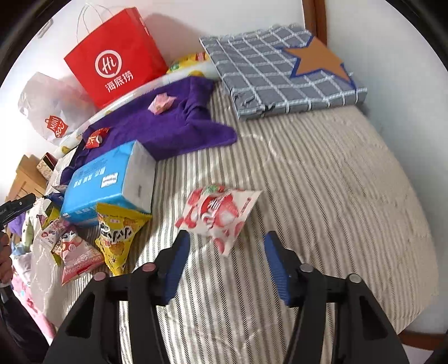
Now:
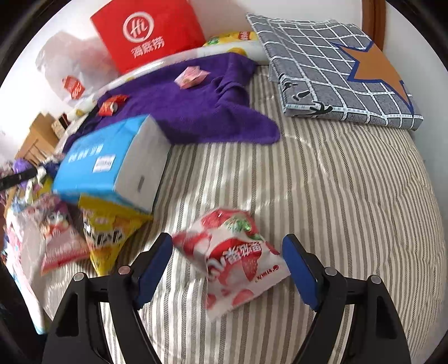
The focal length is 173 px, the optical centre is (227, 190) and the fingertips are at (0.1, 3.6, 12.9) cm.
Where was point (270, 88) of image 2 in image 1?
[226, 100]
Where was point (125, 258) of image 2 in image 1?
[135, 251]
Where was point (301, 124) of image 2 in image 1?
[253, 124]
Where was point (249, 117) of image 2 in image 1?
[212, 128]
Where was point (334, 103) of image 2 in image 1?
[276, 101]
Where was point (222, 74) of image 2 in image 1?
[186, 97]
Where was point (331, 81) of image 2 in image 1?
[274, 83]
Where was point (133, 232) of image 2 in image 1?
[139, 229]
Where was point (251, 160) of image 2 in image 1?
[218, 158]
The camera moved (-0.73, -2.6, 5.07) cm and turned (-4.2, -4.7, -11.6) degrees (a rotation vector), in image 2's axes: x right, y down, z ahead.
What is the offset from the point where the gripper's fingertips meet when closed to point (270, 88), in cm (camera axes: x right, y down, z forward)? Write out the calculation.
Same point in image 1: (226, 100)
Lens distortion: too large to triangulate
Depth ≈ 22.2 cm
Right of the camera ≈ 6.5 cm
Down from the camera ≈ -15.3 cm
From the fingertips = (right, down, depth) - fingertips = (6.5, -15.3, 22.2) - (0.1, 3.6, 12.9) = (6.4, -18.9, 9.3) cm
Between the fingers? no
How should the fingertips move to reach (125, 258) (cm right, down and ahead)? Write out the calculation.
Same point in image 1: (135, 251)
Lens distortion: too large to triangulate
Depth ≈ 13.5 cm
Right of the camera ≈ -9.7 cm
Down from the camera ≈ 6.5 cm
From the fingertips = (right, down, depth) - fingertips = (-9.7, 6.5, 13.5) - (0.1, 3.6, 12.9) = (-9.8, 2.9, 0.6) cm
Between the fingers? no
